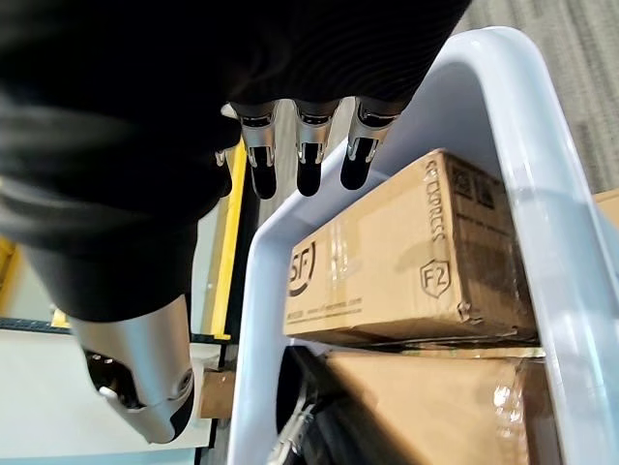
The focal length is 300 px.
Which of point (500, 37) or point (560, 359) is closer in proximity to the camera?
point (560, 359)

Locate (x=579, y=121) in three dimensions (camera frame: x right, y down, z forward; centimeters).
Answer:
(44.7, -19.8, 48.1)

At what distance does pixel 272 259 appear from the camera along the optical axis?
0.471m

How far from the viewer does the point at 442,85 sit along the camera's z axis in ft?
0.612

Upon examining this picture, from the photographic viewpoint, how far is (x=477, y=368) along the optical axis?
22.5 centimetres

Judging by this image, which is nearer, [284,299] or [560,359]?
[560,359]

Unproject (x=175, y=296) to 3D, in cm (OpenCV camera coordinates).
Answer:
(-2.9, 1.2, 7.4)

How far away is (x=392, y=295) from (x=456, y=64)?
15.7 cm

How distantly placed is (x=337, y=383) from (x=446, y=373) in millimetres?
140

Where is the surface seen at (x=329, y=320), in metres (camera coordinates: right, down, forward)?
(0.036, 0.076, 0.320)

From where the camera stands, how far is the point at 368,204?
0.956ft

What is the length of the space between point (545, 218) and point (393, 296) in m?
0.130

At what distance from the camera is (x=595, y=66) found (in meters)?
0.472

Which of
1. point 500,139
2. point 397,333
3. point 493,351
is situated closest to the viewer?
point 500,139

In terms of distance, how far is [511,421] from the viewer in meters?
0.197

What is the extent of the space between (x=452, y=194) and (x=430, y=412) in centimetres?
17.3

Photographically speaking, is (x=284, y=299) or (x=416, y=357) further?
(x=284, y=299)

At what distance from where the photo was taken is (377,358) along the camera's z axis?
12.48 inches

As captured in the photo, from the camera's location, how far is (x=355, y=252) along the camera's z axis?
0.977 feet

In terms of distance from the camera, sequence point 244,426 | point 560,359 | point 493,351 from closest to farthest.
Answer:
point 560,359
point 493,351
point 244,426

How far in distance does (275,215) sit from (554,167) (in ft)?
1.070

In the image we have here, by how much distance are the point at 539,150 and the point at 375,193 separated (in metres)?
0.157

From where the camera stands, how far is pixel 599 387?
109 millimetres
